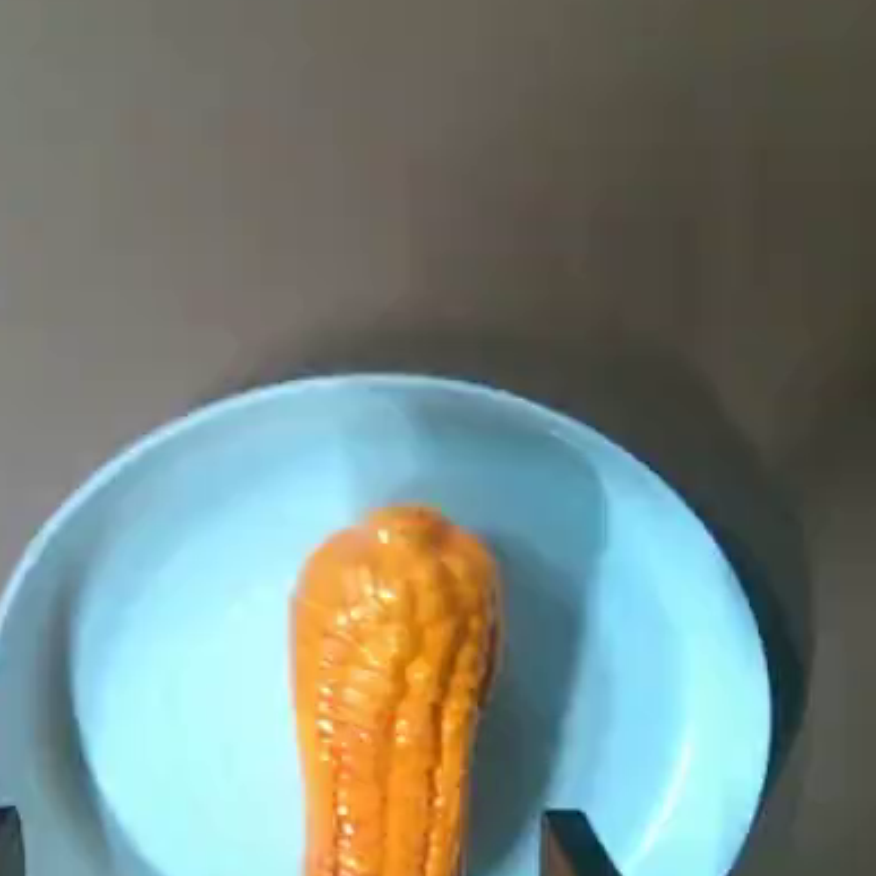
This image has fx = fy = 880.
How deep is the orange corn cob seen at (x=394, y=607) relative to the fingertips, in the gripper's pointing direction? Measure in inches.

0.4in forward.

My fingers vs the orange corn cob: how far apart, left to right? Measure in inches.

Close to 0.8in to the right.

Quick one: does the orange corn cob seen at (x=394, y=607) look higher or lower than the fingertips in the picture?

The orange corn cob seen at (x=394, y=607) is higher in the picture.

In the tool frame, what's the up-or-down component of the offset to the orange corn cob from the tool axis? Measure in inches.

1.4in up.

